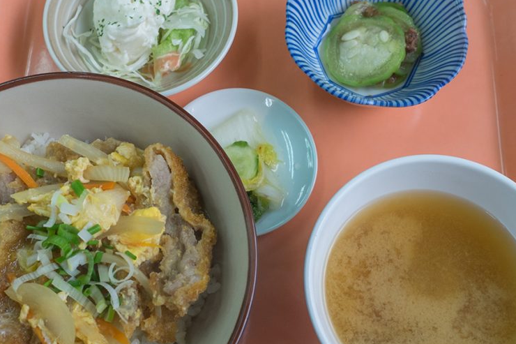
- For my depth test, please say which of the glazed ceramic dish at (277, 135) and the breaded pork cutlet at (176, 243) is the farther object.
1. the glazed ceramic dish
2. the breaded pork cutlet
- 1
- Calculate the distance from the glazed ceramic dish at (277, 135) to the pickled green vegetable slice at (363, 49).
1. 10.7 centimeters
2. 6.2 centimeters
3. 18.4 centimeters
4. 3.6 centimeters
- 2
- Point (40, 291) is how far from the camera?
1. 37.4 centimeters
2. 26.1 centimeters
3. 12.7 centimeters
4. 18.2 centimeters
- 2
